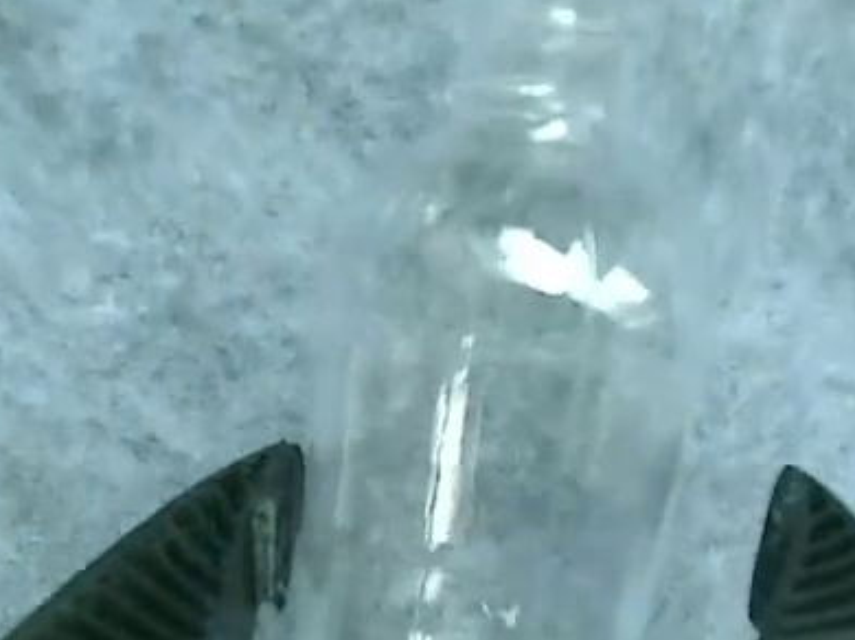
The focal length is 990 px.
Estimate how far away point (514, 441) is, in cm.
13.5
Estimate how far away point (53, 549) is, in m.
0.144
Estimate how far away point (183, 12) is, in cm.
11.6
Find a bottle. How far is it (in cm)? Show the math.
Position in the image: (494, 470)
Opposite edges: (324, 387), (682, 433)
Span in pixels = sqrt((682 - 324)^2 + (433 - 387)^2) = 361 px
Physical span: about 4.9 cm
Distance from the camera = focal length * physical span / span in pixels = 990 * 4.9 / 361 = 13.4 cm
